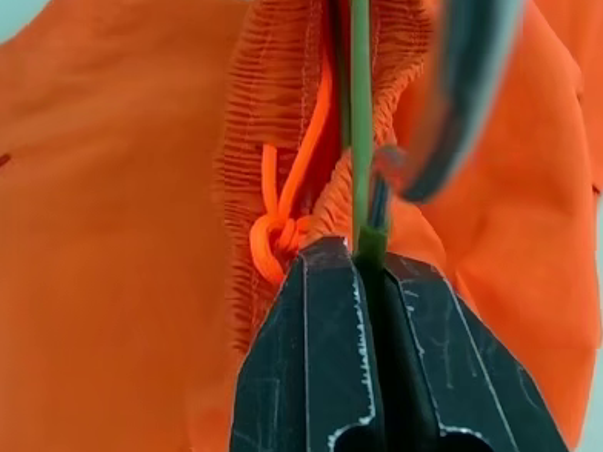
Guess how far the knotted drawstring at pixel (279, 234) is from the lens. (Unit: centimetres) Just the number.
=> 14.4
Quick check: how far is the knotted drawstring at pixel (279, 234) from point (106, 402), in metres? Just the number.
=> 0.097
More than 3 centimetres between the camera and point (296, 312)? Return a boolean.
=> True
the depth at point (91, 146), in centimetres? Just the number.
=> 24.2
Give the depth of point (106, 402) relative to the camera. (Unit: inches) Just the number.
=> 7.8
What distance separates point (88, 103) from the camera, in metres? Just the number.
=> 0.252
